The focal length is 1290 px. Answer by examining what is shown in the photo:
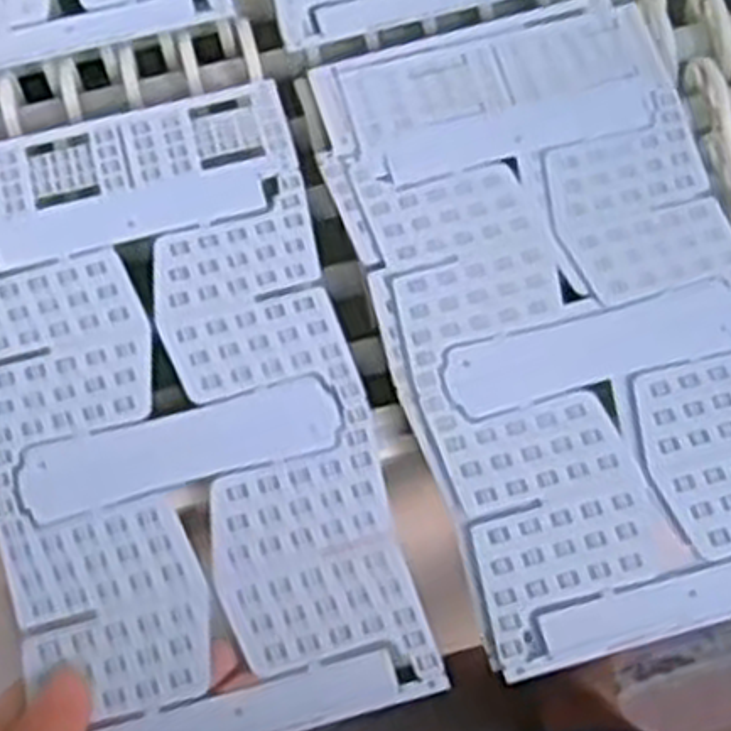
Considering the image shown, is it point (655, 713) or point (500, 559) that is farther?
point (655, 713)

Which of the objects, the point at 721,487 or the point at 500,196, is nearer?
the point at 721,487

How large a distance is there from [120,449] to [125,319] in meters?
0.049

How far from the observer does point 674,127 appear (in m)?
0.487

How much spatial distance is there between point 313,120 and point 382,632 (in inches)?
7.99

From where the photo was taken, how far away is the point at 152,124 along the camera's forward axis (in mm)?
500

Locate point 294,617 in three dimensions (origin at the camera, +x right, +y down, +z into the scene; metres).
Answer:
(-0.023, 0.081, 0.415)

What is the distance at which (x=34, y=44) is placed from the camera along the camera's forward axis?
52.7 cm

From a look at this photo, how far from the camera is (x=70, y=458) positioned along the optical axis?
0.442m

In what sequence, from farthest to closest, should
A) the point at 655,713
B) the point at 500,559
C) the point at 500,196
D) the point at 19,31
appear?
the point at 655,713
the point at 19,31
the point at 500,196
the point at 500,559

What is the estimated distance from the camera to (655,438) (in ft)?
1.417

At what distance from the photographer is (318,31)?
523mm

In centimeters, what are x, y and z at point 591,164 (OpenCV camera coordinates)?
(8.5, -7.5, 48.2)

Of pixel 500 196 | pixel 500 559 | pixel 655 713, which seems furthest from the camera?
pixel 655 713

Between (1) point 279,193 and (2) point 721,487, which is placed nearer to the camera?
(2) point 721,487

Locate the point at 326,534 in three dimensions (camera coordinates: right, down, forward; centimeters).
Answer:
(-1.3, 5.6, 42.6)

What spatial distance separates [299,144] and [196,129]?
0.040 m

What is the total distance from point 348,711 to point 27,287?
0.627 ft

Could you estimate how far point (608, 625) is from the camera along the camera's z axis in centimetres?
40.3

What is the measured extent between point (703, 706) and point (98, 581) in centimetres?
105.0

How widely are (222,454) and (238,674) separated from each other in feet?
0.246

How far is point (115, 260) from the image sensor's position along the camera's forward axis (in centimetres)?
47.5

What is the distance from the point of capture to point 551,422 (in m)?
0.435
